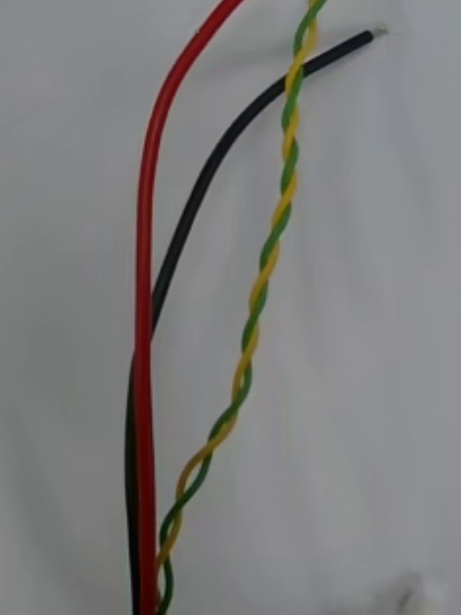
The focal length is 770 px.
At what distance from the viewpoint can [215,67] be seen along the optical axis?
0.392 ft

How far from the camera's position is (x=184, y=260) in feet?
0.421

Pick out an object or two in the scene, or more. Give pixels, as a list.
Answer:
- cable (284,186)

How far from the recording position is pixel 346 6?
0.387 feet

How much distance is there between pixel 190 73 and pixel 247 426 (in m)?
0.061

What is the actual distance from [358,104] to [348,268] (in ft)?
0.087

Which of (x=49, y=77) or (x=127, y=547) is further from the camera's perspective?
(x=127, y=547)

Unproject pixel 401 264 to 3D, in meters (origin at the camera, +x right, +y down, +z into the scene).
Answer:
(0.028, -0.007, 0.131)

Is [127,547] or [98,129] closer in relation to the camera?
[98,129]

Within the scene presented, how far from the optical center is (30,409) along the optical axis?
13.5 centimetres

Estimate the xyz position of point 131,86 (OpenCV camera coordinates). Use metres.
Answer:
(-0.016, -0.035, 0.120)

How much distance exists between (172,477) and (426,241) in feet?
0.198

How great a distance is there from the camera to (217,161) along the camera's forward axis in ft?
0.405

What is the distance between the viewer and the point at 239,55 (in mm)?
119

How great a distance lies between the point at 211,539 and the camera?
0.476ft

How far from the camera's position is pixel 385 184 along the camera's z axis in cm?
12.7
